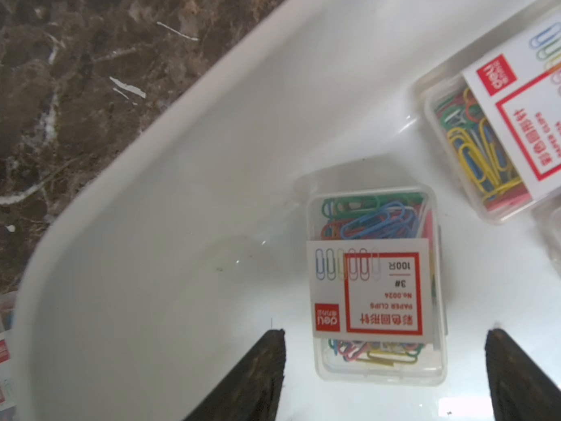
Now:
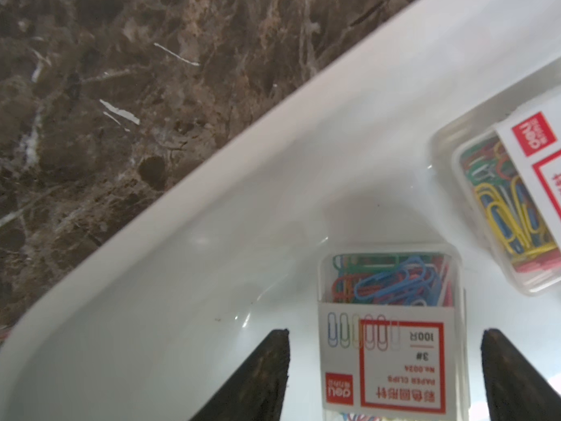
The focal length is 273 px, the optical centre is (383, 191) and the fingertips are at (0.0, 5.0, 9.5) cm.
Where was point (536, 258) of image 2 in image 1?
[505, 195]
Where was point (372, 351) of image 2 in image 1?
[356, 282]
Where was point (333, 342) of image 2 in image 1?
[321, 275]
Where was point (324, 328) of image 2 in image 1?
[312, 263]
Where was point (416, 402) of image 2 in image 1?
[395, 325]
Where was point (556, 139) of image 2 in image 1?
[516, 78]
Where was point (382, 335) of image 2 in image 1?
[364, 267]
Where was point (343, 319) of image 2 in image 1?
[329, 254]
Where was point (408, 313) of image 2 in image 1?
[387, 245]
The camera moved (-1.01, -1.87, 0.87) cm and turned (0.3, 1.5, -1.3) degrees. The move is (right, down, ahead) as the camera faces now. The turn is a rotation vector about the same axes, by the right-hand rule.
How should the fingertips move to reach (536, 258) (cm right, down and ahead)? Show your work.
In image 1: (505, 195)
Lens distortion: small
Corrected for the turn = (505, 195) rotated by (-0.3, -1.5, 1.3) degrees = (496, 199)
Disparity in y = 199 - 258 = -59 px
Pixels from centre = 199 - 191 = 8 px
Depth = (focal length × move down - pixels from centre × move ahead) / disparity = (273 × (-1.87) - 8 × 0.87) / (-59) = (-510.51 - 6.96) / (-59) = -517.47 / (-59) = 8.8 cm
Right of the camera ≈ 4.9 cm
Down from the camera ≈ 2.0 cm
Offset = (right, down, depth) - fingertips = (4.9, 2.0, 8.8) - (0.0, 5.0, 9.5) = (4.9, -3.0, -0.7) cm
Would the fingertips close on that exact spot? no
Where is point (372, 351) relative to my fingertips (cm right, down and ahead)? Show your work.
In image 1: (356, 282)
Lens distortion: small
Corrected for the turn = (356, 282) rotated by (-0.3, -1.5, 1.3) degrees = (347, 283)
Disparity in y = 283 - 351 = -68 px
Pixels from centre = 283 - 191 = 92 px
Depth = (focal length × move down - pixels from centre × move ahead) / disparity = (273 × (-1.87) - 92 × 0.87) / (-68) = (-510.51 - 80.04) / (-68) = -590.55 / (-68) = 8.7 cm
Right of the camera ≈ -0.3 cm
Down from the camera ≈ 4.8 cm
Offset = (right, down, depth) - fingertips = (-0.3, 4.8, 8.7) - (0.0, 5.0, 9.5) = (-0.3, -0.2, -0.8) cm
Would the fingertips close on that exact spot? yes
